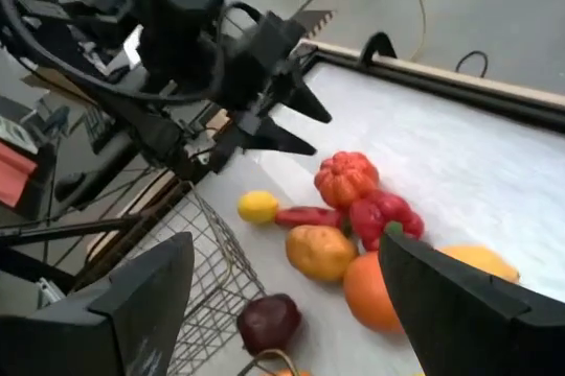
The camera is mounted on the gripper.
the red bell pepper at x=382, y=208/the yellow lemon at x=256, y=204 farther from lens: yellow lemon
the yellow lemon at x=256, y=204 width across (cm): 6.4
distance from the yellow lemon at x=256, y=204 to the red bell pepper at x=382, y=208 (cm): 20.9
